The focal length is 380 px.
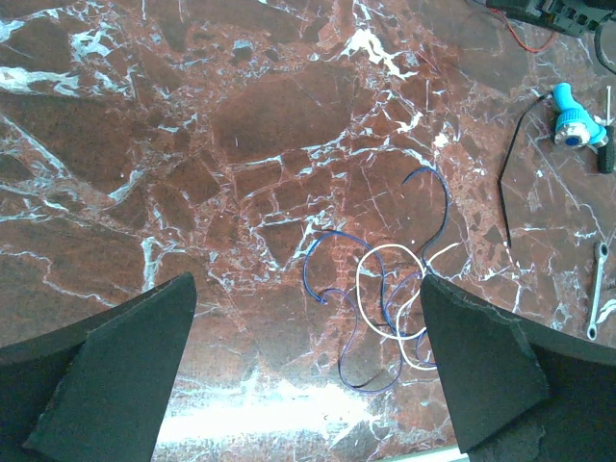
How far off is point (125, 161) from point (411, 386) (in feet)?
1.064

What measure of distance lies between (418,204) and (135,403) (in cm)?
34.3

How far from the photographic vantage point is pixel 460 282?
40.7cm

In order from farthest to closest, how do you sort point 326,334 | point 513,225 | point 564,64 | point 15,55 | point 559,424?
point 564,64, point 513,225, point 326,334, point 15,55, point 559,424

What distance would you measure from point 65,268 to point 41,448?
22.1 centimetres

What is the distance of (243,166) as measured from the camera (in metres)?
0.316

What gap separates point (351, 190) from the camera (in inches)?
14.12

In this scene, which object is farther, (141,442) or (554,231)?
(554,231)

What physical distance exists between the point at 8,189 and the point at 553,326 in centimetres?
57.1

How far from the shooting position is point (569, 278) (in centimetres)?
48.9

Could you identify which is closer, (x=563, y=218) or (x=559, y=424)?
(x=559, y=424)

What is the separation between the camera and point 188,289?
139 mm

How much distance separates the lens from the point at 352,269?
0.351 m

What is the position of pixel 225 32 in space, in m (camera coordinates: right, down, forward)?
(-0.071, -0.171, 0.320)

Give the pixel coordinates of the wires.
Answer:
(385, 308)

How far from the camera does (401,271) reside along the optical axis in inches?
14.75

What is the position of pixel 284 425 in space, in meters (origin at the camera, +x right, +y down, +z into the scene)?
(-0.020, 0.160, 0.309)

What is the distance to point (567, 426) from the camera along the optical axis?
6.6cm
